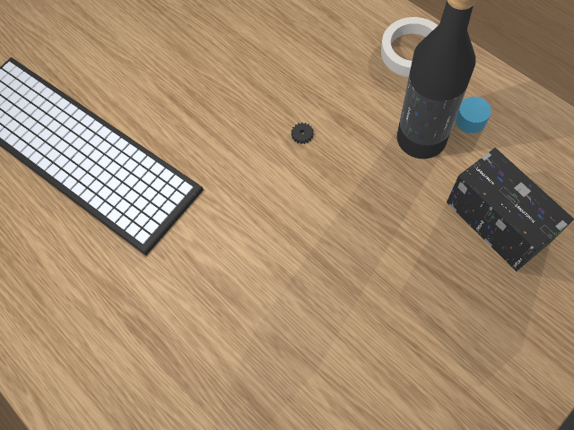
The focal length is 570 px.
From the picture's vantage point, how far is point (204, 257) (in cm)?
81.9

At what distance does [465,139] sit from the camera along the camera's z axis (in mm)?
868

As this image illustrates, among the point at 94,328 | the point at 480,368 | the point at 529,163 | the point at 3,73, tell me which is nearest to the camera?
the point at 480,368

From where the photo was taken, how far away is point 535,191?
733 millimetres

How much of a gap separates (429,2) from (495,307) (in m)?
1.709

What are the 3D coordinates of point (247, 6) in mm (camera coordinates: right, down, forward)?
(-70, -367, 1003)

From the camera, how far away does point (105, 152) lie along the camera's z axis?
0.883 metres

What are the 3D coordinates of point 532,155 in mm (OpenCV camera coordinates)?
(365, -89, 849)

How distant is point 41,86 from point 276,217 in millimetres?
457

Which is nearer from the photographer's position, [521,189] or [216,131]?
[521,189]

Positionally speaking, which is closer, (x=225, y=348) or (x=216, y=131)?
(x=225, y=348)

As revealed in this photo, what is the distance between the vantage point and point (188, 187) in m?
0.847

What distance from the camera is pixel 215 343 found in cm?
76.8

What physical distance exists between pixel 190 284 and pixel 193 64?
1.267 ft

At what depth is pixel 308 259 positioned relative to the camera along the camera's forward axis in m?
0.808

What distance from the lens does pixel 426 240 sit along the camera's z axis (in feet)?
2.648

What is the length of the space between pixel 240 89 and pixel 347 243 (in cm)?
31.8

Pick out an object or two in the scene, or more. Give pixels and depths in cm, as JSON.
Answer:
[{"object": "cap", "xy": [473, 115], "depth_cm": 84.9}, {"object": "gear", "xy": [300, 130], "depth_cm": 88.4}, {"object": "box", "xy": [507, 209], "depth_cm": 72.6}, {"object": "keyboard", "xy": [91, 159], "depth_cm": 88.2}]
